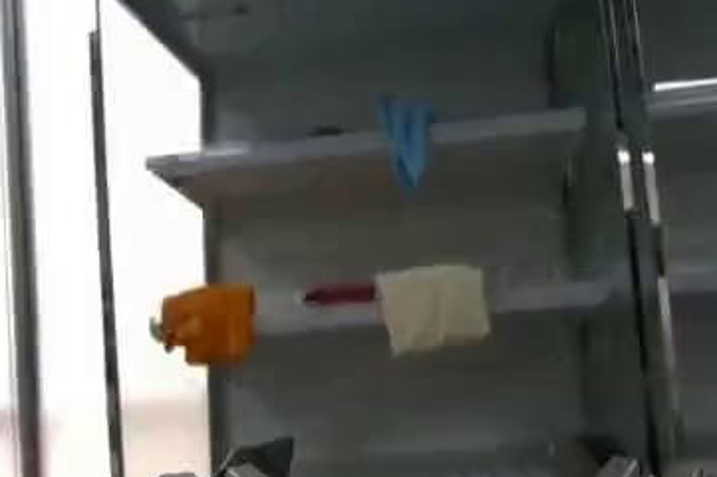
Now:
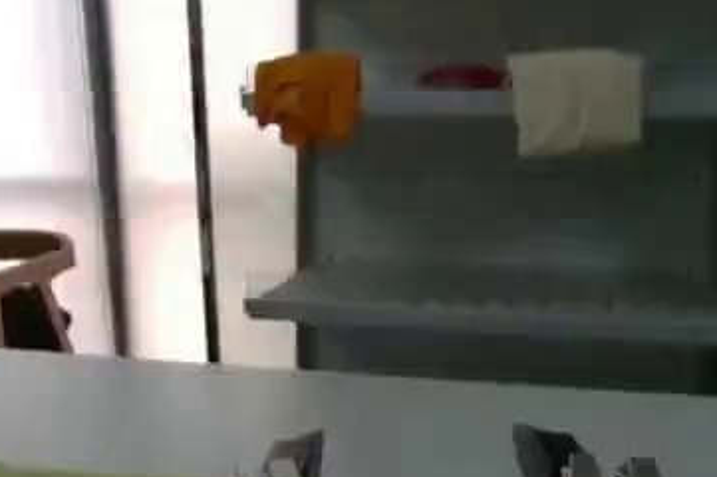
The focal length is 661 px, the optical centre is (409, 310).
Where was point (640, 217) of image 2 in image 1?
[518, 396]
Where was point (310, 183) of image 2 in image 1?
[221, 395]
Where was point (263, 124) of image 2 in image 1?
[169, 348]
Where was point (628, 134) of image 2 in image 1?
[480, 329]
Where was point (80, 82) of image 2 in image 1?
[4, 322]
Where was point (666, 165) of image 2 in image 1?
[532, 349]
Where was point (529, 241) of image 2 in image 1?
[424, 428]
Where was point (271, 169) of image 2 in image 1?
[186, 386]
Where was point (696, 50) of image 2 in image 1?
[540, 254]
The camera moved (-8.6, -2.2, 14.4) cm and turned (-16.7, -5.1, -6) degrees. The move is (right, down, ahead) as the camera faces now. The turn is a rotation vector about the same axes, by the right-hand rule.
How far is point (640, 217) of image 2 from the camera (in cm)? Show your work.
Same point in image 1: (518, 396)
Lens distortion: small
With the camera's turn undone = (518, 396) rotated by (16.7, 5.1, 6) degrees = (581, 216)
Parallax in x = 581 - 640 = -59 px
Pixels from centre = 581 - 409 = 172 px
Depth = (focal length · move right - pixels from centre · move ahead) / parallax = (661 · (-8.6) - 172 · 14.4) / (-59) = (-5684.6 - 2476.8) / (-59) = -8161.4 / (-59) = 138.3 cm
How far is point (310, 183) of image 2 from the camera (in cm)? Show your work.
Same point in image 1: (221, 395)
Lens distortion: small
With the camera's turn undone = (221, 395) rotated by (16.7, 5.1, 6) degrees = (284, 184)
Parallax in x = 284 - 310 = -26 px
Pixels from centre = 284 - 409 = -125 px
Depth = (focal length · move right - pixels from centre · move ahead) / parallax = (661 · (-8.6) - (-125) · 14.4) / (-26) = (-5684.6 - (-1800)) / (-26) = -3884.6 / (-26) = 149.4 cm
